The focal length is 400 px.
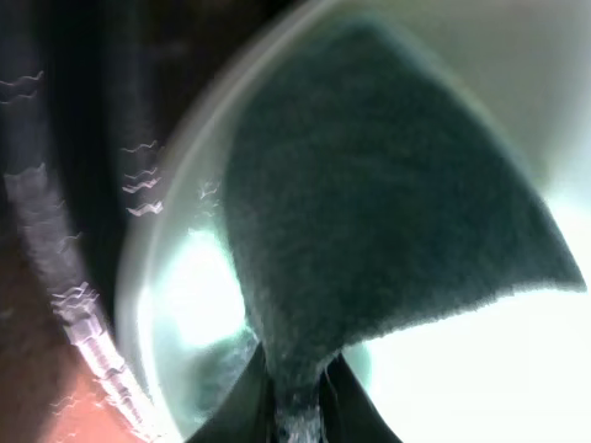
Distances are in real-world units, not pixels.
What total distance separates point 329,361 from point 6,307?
3.80 inches

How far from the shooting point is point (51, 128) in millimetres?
94

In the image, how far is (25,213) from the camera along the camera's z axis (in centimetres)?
10.4

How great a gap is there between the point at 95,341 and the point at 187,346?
29 mm

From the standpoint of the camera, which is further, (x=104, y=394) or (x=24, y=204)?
(x=104, y=394)

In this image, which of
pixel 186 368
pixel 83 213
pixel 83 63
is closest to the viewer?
pixel 83 63

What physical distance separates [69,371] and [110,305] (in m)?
0.029

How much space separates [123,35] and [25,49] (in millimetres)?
22

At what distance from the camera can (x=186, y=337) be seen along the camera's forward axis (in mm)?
125

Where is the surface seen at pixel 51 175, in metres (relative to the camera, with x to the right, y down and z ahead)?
(-0.061, -0.012, 0.100)

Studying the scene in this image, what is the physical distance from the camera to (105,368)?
0.426 feet

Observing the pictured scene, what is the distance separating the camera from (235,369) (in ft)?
0.403

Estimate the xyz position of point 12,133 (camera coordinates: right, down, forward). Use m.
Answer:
(-0.066, -0.021, 0.093)

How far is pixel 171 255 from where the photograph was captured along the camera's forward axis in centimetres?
11.6

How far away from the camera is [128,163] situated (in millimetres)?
102

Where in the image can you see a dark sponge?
[379, 209]

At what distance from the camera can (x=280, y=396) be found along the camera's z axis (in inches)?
3.06

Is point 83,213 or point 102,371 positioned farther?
point 102,371
